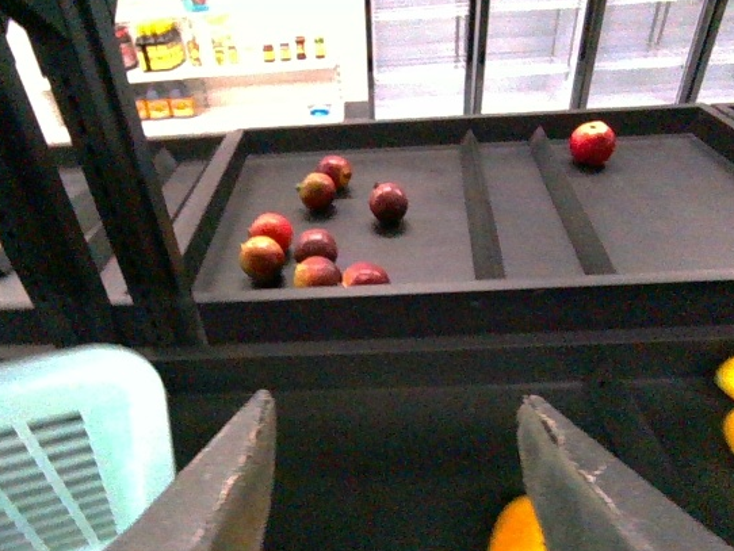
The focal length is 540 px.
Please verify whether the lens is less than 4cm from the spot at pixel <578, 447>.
No

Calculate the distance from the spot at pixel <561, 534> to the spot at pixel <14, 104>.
72.8cm

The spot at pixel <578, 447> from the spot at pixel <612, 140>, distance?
132.3cm

